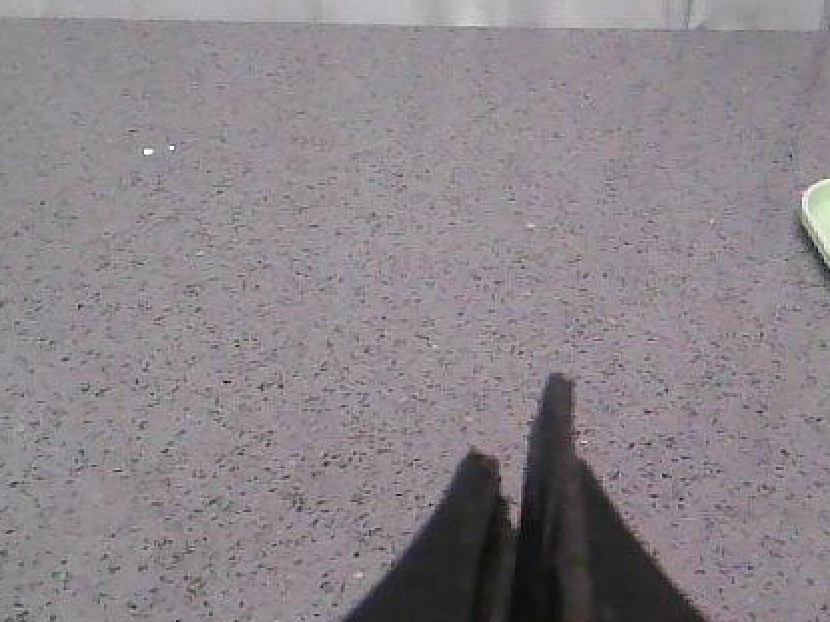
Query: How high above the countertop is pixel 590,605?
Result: 192 mm.
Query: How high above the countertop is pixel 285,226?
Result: 0 mm.
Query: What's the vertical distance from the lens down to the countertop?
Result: 262 mm.
